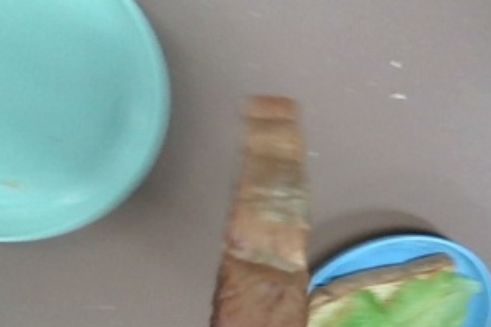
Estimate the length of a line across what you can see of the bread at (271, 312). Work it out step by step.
Real size: about 1.8 cm
Endpoints: (212, 310), (306, 314)
Size in the image = sqrt((306 - 212)^2 + (314 - 310)^2) = 94 px
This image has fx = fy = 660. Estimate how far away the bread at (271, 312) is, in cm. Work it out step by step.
Distance from the camera = focal length * real size / size in the image = 660 * 1.8 / 94 = 12.6 cm
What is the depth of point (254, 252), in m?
0.14
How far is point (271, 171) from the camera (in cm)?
15.5
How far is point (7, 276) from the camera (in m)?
0.48
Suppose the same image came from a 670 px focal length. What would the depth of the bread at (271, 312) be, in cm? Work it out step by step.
Distance from the camera = focal length * real size / size in the image = 670 * 1.8 / 94 = 12.8 cm
